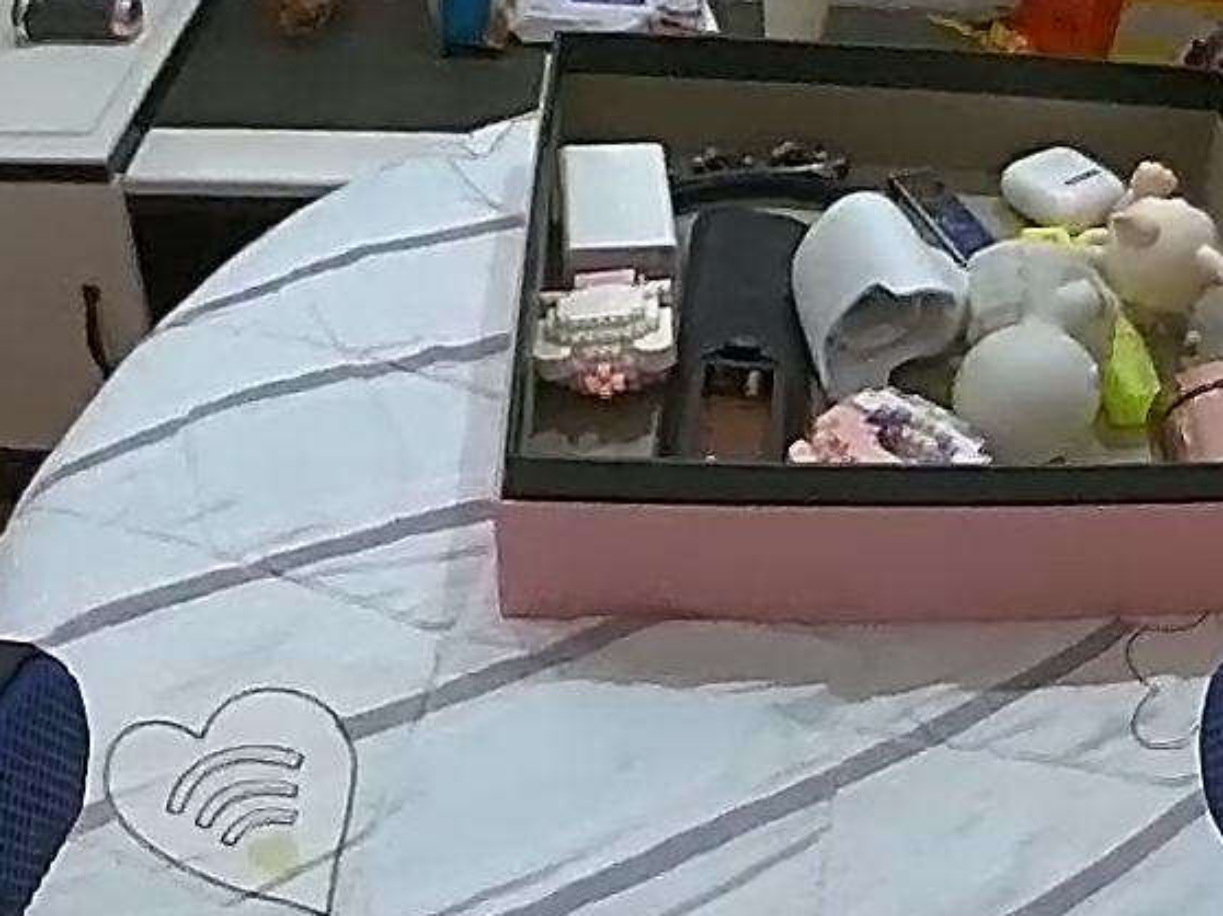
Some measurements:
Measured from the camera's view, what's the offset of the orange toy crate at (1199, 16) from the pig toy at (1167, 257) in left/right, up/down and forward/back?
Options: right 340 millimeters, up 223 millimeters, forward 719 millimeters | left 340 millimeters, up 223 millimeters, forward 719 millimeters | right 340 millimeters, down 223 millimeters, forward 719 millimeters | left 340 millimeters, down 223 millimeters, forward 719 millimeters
right 340 millimeters, up 223 millimeters, forward 719 millimeters

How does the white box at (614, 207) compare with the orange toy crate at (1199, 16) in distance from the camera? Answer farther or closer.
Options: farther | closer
closer

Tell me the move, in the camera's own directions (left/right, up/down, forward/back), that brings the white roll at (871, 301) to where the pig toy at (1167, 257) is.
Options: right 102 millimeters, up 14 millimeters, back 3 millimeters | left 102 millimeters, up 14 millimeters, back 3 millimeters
right 102 millimeters, up 14 millimeters, back 3 millimeters

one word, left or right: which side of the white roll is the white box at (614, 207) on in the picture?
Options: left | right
left

